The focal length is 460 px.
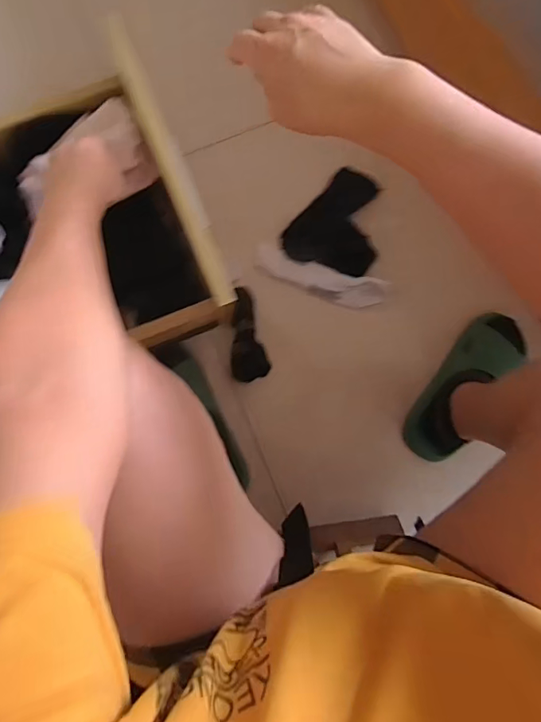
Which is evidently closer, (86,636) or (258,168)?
(86,636)

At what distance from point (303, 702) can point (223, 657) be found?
0.200ft

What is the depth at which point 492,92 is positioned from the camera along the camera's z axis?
2.026 ft

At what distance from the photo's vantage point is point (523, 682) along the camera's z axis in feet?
0.782

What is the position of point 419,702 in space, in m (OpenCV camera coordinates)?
(0.064, 0.150, 0.238)

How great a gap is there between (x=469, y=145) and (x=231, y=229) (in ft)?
1.901

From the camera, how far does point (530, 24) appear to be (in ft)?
1.789

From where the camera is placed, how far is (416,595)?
0.997ft

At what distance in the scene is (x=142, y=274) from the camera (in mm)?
577

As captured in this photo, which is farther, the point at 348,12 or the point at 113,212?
the point at 348,12

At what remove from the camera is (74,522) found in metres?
0.211

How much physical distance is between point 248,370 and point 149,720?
1.819 ft

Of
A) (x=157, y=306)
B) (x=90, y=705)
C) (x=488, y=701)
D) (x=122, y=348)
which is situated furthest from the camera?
(x=157, y=306)

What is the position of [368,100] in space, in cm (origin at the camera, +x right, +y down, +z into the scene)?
(5.8, -16.0, 26.9)

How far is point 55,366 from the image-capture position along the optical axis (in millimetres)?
259

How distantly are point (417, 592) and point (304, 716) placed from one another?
11.1 centimetres

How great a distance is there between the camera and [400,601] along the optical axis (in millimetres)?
300

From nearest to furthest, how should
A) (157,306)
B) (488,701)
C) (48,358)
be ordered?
(488,701) → (48,358) → (157,306)

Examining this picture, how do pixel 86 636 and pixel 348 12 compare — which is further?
pixel 348 12

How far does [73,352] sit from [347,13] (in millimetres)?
768

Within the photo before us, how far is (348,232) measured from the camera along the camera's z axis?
2.558ft

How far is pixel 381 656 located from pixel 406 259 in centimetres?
61.1

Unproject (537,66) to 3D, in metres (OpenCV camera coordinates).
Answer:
(0.318, -0.361, 0.556)
